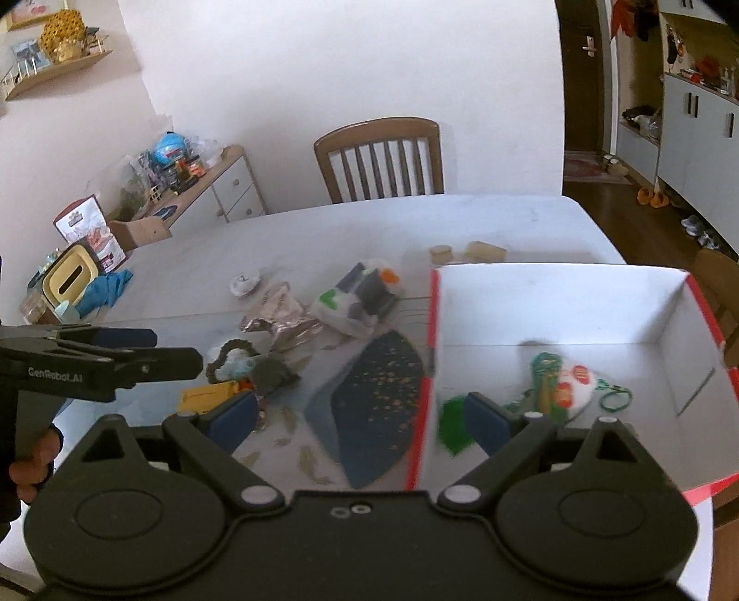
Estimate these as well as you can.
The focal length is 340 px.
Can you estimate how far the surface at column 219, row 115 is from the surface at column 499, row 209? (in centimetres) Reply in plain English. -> approx 117.3 cm
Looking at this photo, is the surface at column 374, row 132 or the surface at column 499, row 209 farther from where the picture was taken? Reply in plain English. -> It's the surface at column 374, row 132.
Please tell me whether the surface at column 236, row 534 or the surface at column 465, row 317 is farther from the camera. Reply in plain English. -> The farther one is the surface at column 465, row 317.
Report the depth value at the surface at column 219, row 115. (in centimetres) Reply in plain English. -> I'd say 112.7 cm.
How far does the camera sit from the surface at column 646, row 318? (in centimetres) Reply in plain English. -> 27.6 cm from the camera.
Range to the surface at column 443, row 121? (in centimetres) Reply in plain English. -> Around 109.0 cm.
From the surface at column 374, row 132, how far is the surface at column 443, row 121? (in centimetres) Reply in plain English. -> Estimated: 26.2 cm.
